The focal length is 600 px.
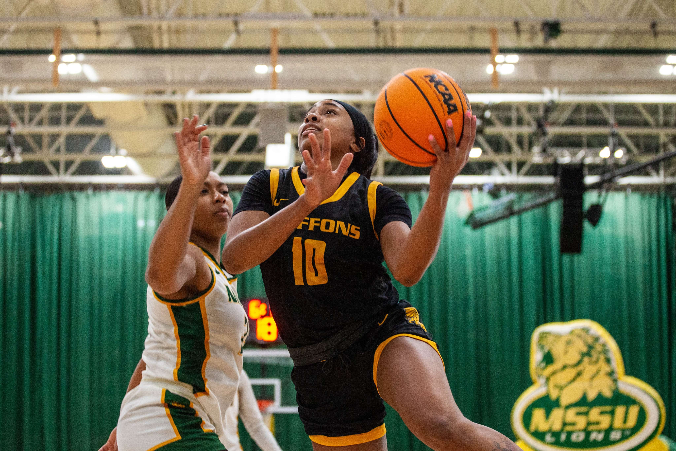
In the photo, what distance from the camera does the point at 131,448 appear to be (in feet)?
6.81

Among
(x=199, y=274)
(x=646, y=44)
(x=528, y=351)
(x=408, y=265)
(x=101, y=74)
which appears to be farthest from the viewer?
(x=528, y=351)

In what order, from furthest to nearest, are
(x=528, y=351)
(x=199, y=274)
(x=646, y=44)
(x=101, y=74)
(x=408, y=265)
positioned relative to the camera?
1. (x=528, y=351)
2. (x=646, y=44)
3. (x=101, y=74)
4. (x=199, y=274)
5. (x=408, y=265)

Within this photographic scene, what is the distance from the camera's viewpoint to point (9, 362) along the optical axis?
10875 millimetres

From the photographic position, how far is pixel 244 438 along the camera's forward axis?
35.0 ft

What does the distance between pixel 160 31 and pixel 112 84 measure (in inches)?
64.2

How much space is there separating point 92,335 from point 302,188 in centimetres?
982

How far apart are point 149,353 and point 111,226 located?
9.60 m

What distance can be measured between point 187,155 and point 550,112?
1082 centimetres

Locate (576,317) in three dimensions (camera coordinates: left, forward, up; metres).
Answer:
(-4.35, 11.05, -1.68)

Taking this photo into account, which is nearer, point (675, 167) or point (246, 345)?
point (246, 345)

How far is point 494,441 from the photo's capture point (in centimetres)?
164

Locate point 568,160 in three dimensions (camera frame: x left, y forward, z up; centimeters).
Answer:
(-393, 1029, 111)

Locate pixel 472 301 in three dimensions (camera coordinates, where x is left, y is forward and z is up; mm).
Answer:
(-2483, 11180, -1404)

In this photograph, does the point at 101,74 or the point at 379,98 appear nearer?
the point at 379,98

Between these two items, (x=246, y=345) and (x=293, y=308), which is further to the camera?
(x=246, y=345)

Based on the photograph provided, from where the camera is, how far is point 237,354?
2.46 m

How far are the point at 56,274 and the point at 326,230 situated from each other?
10.3m

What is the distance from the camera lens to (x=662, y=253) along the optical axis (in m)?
11.4

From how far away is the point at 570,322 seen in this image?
10992 millimetres

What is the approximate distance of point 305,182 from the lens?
180 centimetres

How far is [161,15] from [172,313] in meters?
5.19

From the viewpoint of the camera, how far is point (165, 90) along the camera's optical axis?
329 inches
